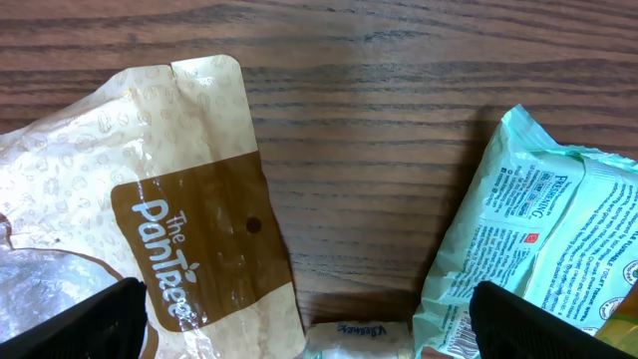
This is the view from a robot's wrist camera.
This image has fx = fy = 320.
Q1. the small bottle at (616, 333) or the crinkled snack bag at (134, 190) closer to fingers
a: the small bottle
b: the crinkled snack bag
A1. b: the crinkled snack bag

Q2. In which lateral direction, left or right, does the teal wipes pack at (541, 235) sit relative to the gripper?
a: right
b: left
A2. a: right

Q3. Please estimate how far the teal wipes pack at (541, 235) lies ahead of the gripper tips along its pointing axis.
a: 6.4 cm
b: 3.6 cm
c: 2.1 cm
d: 11.2 cm
A3. b: 3.6 cm

